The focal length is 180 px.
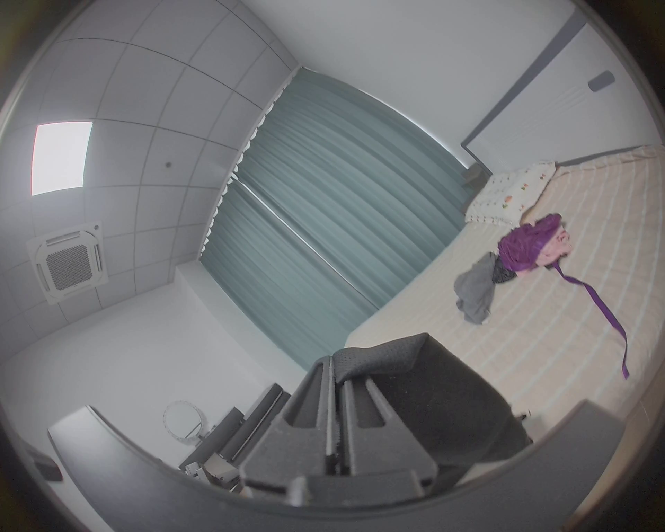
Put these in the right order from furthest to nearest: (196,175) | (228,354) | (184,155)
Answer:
(228,354) → (196,175) → (184,155)

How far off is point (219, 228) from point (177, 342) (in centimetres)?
178.1

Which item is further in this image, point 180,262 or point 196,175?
point 180,262

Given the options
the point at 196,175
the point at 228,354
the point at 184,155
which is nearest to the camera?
the point at 184,155

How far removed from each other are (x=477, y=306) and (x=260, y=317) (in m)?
2.684

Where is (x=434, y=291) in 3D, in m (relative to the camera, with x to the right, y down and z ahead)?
(0.623, 0.152, 0.995)

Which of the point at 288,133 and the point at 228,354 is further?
the point at 228,354

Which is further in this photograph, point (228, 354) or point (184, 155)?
point (228, 354)

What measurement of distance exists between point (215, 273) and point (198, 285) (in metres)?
0.356

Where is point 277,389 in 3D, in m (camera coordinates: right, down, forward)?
(-0.754, 1.704, 2.130)

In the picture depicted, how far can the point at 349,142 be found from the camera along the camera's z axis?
1.615 m

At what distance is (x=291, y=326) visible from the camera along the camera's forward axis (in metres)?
2.422

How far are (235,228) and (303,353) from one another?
207.5 cm

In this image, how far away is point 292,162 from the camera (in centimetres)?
184.2

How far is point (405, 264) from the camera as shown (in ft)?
5.813

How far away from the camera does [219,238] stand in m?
2.475

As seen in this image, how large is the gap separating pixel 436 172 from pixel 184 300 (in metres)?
3.851

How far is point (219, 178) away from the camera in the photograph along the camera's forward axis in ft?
6.616

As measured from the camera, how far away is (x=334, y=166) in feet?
5.665

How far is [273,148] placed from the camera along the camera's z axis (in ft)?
6.110

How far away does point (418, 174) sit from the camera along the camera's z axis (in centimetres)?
151.6

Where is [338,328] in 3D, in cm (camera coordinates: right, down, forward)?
(7.9, 78.6, 220.0)

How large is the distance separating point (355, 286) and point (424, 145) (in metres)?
1.635
